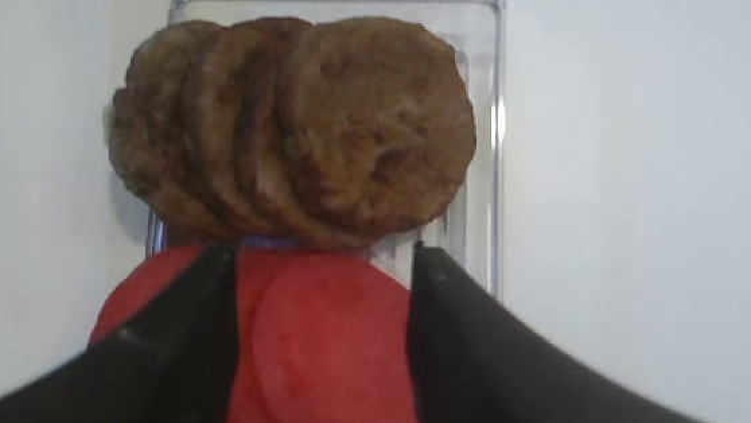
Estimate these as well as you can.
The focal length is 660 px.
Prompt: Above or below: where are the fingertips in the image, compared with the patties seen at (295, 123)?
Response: below

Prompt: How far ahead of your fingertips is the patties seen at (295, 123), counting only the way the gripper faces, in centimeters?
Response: 12cm

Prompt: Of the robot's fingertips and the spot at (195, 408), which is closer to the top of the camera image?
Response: the robot's fingertips

